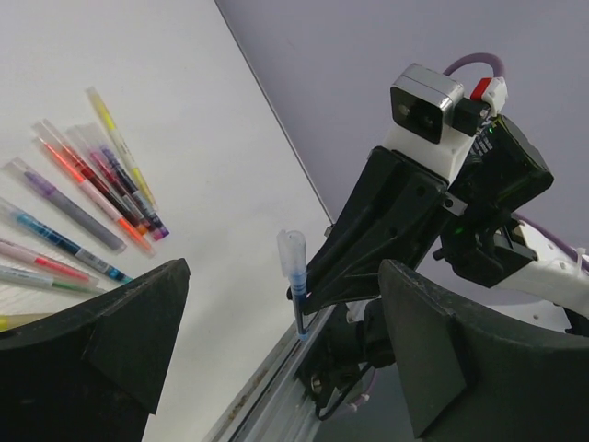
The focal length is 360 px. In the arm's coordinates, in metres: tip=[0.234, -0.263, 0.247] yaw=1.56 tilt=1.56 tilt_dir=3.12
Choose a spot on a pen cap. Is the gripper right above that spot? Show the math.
Pen cap: pixel (291, 241)
Going straight down, the gripper lands at: (45, 372)
Gap right in the picture ≈ 0.018 m
Gap up in the picture ≈ 0.027 m
Picture right, in the arm's axes = (cos(yaw), sin(yaw)) = (cos(1.56), sin(1.56)) = (0.011, 1.000)
Picture up, in the arm's axes = (-sin(yaw), cos(yaw)) = (-1.000, 0.011)
Move = gap right · picture right + gap up · picture up = 0.018 · (0.011, 1.000) + 0.027 · (-1.000, 0.011) = (-0.027, 0.018) m
New position = tip + move = (0.234, -0.263) + (-0.027, 0.018) = (0.207, -0.245) m
Length of the move = √((-0.027)² + 0.018²) = 0.032 m
Lined up (within 0.02 m)? 0.032 ≥ 0.02, so no
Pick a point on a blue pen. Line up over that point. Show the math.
Blue pen: pixel (11, 212)
Going straight down, the gripper lands at: (45, 372)
Gap right in the picture ≈ -0.072 m
Gap up in the picture ≈ 0.107 m
Picture right, in the arm's axes = (cos(yaw), sin(yaw)) = (cos(1.56), sin(1.56)) = (0.011, 1.000)
Picture up, in the arm's axes = (-sin(yaw), cos(yaw)) = (-1.000, 0.011)
Move = gap right · picture right + gap up · picture up = -0.072 · (0.011, 1.000) + 0.107 · (-1.000, 0.011) = (-0.108, -0.071) m
New position = tip + move = (0.234, -0.263) + (-0.108, -0.071) = (0.126, -0.334) m
Length of the move = √((-0.108)² + (-0.071)²) = 0.129 m
Lined up to begin with (within 0.02 m)? 0.129 ≥ 0.02, so no
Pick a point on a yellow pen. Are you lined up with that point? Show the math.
Yellow pen: pixel (97, 101)
Going straight down, the gripper lands at: (45, 372)
Gap right in the picture ≈ -0.062 m (measured in the arm's xy plane; from this camera angle, the point appears right of the landing spot)
Gap up in the picture ≈ 0.271 m
Picture right, in the arm's axes = (cos(yaw), sin(yaw)) = (cos(1.56), sin(1.56)) = (0.011, 1.000)
Picture up, in the arm's axes = (-sin(yaw), cos(yaw)) = (-1.000, 0.011)
Move = gap right · picture right + gap up · picture up = -0.062 · (0.011, 1.000) + 0.271 · (-1.000, 0.011) = (-0.272, -0.059) m
New position = tip + move = (0.234, -0.263) + (-0.272, -0.059) = (-0.038, -0.322) m
Length of the move = √((-0.272)² + (-0.059)²) = 0.278 m
Lined up (within 0.02 m)? 0.278 ≥ 0.02, so no
